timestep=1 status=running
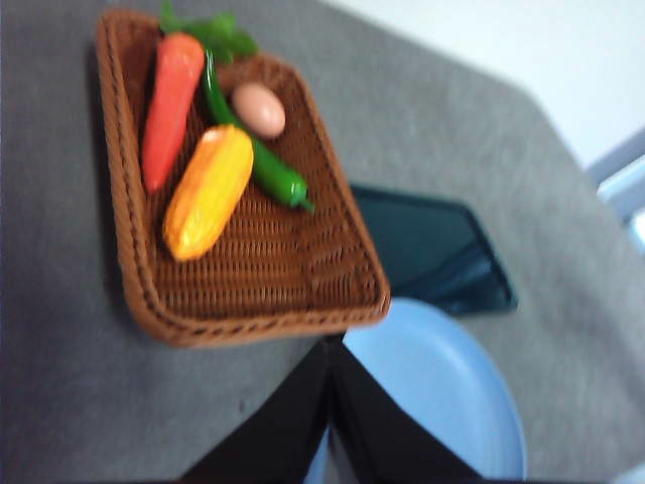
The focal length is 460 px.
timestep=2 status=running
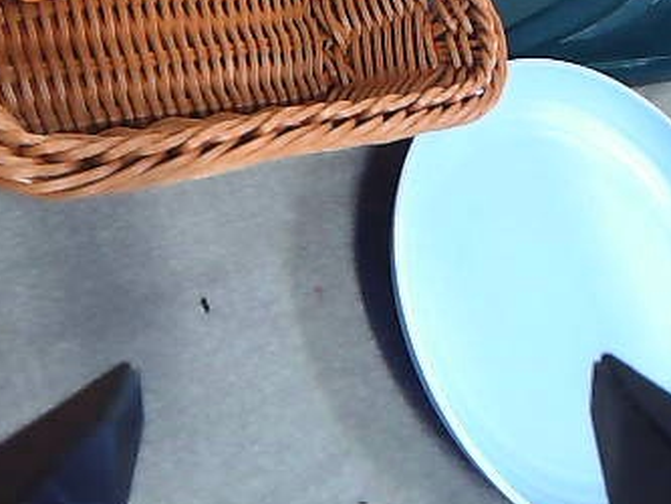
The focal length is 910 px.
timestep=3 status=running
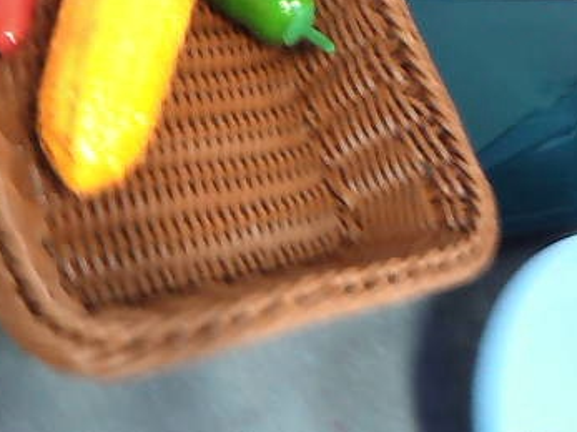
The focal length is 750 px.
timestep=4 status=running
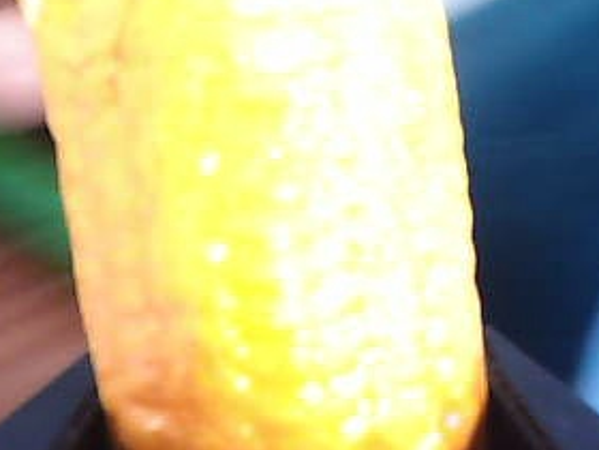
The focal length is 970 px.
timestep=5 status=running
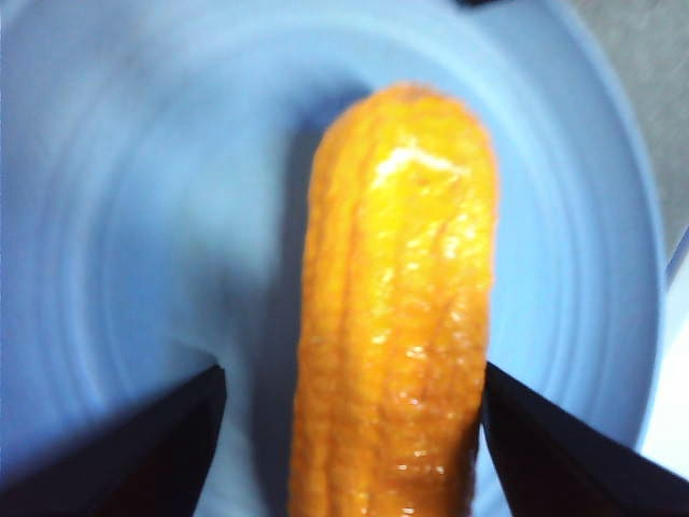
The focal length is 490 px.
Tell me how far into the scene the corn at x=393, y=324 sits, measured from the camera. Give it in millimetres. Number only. 104
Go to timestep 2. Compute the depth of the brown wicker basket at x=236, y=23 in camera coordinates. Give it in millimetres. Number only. 340
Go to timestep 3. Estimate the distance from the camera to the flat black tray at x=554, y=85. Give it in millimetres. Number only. 462
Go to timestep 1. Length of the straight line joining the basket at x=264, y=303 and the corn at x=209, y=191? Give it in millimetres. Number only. 98
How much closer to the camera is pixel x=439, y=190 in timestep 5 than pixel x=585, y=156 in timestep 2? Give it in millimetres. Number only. 308
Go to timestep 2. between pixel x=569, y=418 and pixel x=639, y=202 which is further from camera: pixel x=639, y=202
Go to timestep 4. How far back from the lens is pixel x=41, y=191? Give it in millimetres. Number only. 346
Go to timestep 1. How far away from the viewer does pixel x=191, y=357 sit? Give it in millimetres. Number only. 321
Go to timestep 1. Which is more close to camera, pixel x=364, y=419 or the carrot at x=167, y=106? pixel x=364, y=419
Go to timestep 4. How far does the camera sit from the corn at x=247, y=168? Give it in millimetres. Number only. 84
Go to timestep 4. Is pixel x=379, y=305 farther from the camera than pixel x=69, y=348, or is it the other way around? pixel x=69, y=348
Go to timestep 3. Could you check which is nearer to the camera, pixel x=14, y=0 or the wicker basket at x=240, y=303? wicker basket at x=240, y=303
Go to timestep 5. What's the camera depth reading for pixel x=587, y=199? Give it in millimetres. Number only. 197
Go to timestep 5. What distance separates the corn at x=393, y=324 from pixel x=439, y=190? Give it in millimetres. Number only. 32
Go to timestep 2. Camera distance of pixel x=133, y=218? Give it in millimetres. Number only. 311
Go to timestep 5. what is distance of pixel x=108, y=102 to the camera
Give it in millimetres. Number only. 120
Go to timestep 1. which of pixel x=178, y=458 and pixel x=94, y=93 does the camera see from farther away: pixel x=94, y=93
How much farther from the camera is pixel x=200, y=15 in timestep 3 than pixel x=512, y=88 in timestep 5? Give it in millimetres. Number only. 182
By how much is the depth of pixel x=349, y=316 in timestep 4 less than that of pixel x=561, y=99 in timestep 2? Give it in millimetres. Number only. 319
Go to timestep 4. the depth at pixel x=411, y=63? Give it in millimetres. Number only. 93
